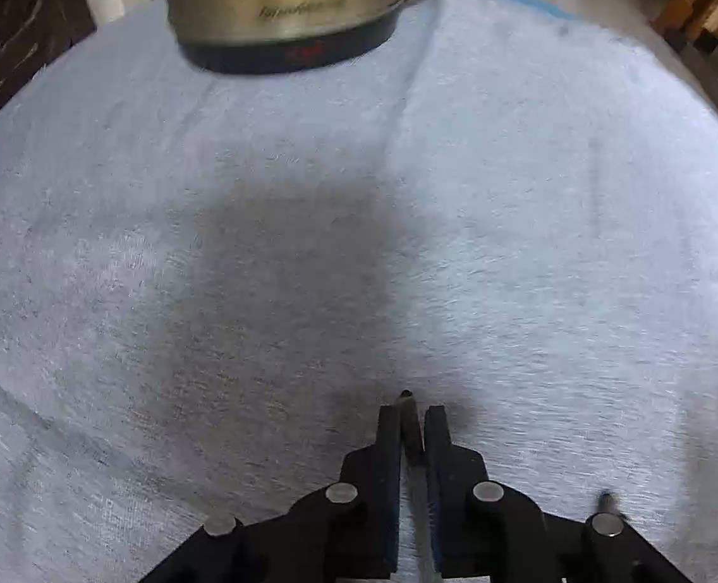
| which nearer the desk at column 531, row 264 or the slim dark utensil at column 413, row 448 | The slim dark utensil. |
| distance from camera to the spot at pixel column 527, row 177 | 0.152 meters. |
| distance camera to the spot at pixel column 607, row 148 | 0.166 meters. |
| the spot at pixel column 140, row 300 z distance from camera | 0.125 meters. |
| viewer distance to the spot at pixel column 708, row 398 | 0.115 meters. |
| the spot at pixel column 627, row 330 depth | 0.126 meters. |
